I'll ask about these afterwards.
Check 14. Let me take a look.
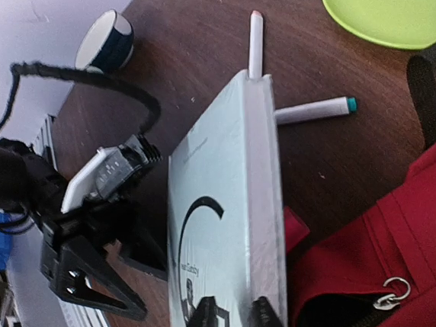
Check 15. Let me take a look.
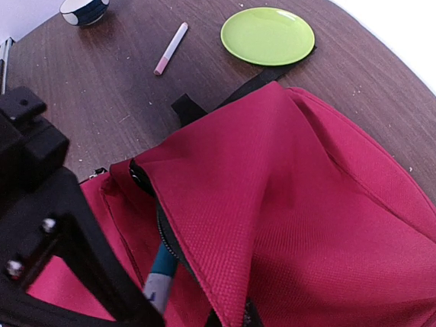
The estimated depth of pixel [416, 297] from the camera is 0.131 metres.
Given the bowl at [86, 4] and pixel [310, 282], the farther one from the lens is the bowl at [86, 4].
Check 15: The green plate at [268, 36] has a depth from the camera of 0.385 metres.
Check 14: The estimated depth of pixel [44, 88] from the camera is 0.524 metres.
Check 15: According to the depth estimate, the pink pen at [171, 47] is 0.397 metres from the camera.
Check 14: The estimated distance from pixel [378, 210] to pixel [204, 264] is 0.104 metres.
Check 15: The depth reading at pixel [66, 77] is 0.413 metres.
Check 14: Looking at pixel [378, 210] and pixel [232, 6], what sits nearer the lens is pixel [378, 210].
